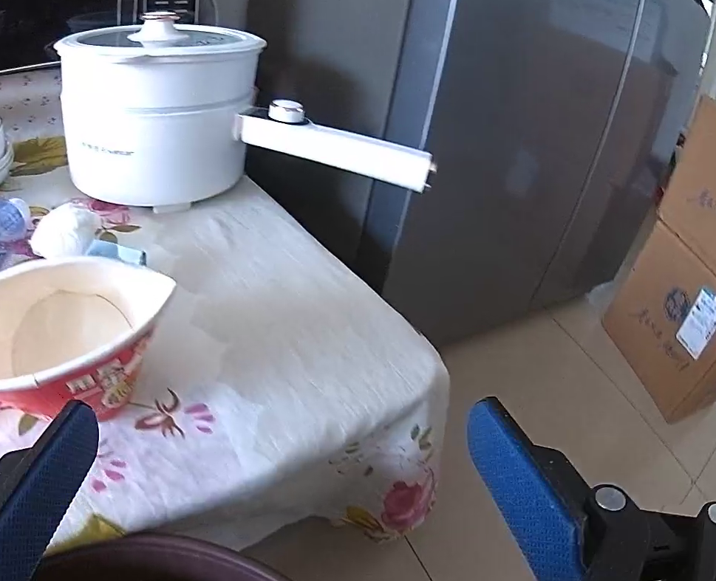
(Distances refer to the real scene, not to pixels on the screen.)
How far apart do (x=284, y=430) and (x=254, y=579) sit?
0.099m

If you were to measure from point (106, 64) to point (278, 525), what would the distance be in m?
0.461

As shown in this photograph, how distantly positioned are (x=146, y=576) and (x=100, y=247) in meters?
0.260

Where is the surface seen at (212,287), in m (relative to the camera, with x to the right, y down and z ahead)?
(-0.123, -0.002, 0.374)

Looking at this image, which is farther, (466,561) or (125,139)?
(466,561)

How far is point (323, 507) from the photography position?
1.329ft

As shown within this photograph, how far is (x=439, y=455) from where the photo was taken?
41.9cm

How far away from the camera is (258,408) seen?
0.943ft

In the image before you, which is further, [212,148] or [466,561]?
[466,561]

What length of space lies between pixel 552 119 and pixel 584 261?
1.480 feet

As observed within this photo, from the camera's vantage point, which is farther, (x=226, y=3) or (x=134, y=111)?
(x=226, y=3)

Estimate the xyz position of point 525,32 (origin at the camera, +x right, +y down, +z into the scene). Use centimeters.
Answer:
(20.6, -29.2, 44.2)

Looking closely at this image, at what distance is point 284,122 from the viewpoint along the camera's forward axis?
0.438m

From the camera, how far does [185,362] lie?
0.995 feet

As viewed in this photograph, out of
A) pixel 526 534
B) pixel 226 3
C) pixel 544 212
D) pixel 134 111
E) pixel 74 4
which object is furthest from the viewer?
pixel 226 3

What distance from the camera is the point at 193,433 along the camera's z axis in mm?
260

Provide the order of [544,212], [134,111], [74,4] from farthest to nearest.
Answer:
1. [544,212]
2. [74,4]
3. [134,111]

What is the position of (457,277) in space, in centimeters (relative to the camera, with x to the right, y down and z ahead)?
(14.7, -1.9, 66.5)

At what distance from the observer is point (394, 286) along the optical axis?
0.600 meters

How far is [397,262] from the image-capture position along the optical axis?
1.878 ft

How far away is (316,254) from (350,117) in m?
0.238

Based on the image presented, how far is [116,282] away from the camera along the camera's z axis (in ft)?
0.726

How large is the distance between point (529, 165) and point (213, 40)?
0.442 metres
